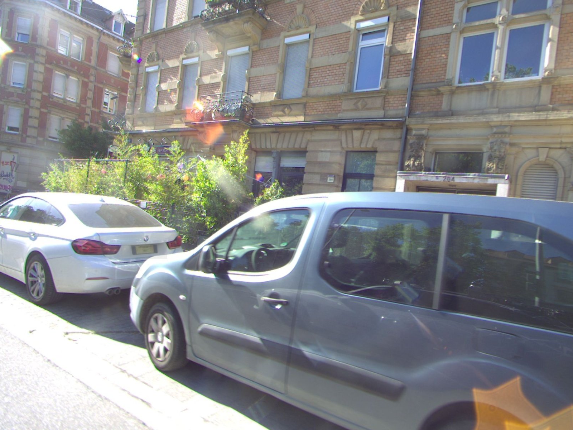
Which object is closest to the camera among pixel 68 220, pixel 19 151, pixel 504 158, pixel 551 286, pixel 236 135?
pixel 551 286

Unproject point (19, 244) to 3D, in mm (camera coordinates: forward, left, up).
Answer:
(5083, 3688, -391)

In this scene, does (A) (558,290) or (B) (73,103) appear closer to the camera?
(A) (558,290)

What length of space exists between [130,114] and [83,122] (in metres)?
18.1

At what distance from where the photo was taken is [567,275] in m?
2.20

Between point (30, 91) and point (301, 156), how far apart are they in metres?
28.5

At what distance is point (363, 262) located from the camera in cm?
247

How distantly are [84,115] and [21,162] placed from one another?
6273mm

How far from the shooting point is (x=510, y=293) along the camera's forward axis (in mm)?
2138

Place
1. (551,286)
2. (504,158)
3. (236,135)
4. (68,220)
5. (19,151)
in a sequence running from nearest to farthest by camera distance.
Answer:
(551,286) → (68,220) → (504,158) → (236,135) → (19,151)

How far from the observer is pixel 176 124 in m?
15.9

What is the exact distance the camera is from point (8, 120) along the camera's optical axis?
29.9m

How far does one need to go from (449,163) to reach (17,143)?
106 feet

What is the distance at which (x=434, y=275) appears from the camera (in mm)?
1960

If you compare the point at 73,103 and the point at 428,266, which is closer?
the point at 428,266

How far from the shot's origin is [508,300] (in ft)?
7.23

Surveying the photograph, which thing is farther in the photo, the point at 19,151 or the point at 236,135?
the point at 19,151

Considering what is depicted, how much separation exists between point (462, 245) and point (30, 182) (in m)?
35.6

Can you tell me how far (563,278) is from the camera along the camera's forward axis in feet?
7.15

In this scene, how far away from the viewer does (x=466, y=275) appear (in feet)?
6.31

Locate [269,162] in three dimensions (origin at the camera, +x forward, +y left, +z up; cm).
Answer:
(1315, 61, 185)

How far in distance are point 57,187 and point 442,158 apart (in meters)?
15.0

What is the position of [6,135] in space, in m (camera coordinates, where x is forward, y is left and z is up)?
(29.70, 22.39, 6.11)
